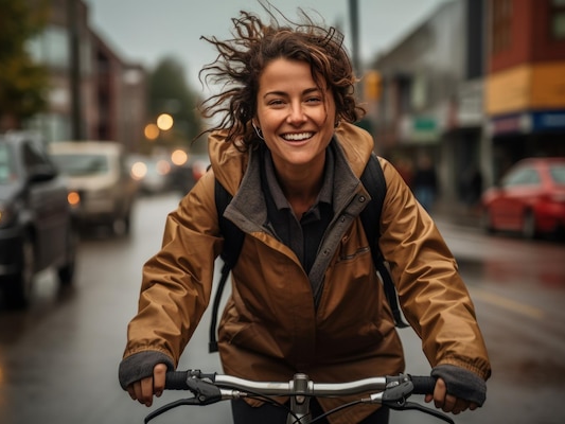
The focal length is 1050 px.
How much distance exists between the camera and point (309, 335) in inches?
122

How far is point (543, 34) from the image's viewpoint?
31.9 metres

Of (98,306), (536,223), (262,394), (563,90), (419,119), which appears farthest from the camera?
(419,119)

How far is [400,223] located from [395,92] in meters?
59.1

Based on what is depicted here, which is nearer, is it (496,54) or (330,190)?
(330,190)

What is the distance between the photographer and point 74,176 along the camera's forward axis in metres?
21.2

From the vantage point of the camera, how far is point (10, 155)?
10.6m

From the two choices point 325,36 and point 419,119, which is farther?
point 419,119

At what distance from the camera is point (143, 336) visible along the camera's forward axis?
9.04 ft

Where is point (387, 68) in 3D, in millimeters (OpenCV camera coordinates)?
(6442, -8817, 64435)

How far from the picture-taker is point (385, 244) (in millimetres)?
3085

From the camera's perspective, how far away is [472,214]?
32034mm

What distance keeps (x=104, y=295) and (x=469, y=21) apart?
33539 mm

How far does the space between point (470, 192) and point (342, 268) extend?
1234 inches

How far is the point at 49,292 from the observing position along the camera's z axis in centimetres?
1170

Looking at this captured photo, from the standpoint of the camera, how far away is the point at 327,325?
3110mm

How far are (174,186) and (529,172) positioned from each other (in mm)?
34159

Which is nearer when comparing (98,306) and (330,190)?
(330,190)

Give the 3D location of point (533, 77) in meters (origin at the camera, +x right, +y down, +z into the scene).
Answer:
(7.67, -4.10, 32.01)

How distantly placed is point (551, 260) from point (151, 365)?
13633mm

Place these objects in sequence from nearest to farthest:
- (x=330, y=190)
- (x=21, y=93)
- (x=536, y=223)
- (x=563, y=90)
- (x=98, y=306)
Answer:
1. (x=330, y=190)
2. (x=98, y=306)
3. (x=536, y=223)
4. (x=21, y=93)
5. (x=563, y=90)

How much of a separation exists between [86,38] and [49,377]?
67109 mm

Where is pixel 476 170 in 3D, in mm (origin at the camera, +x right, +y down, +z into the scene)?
(6144, -1326, 33218)
